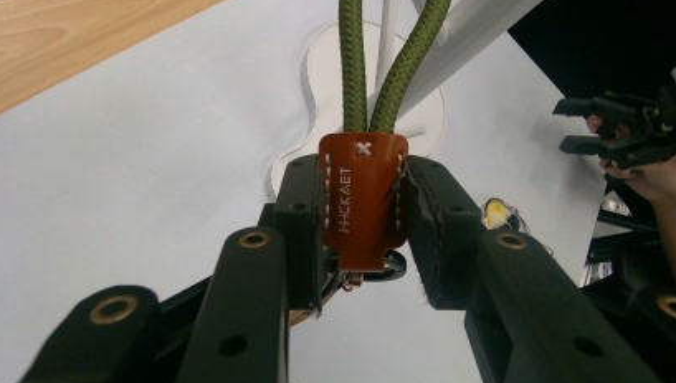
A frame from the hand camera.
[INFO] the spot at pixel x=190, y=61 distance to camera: 0.30 m
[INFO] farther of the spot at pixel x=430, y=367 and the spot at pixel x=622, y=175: the spot at pixel x=622, y=175
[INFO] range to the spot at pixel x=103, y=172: 0.25 m
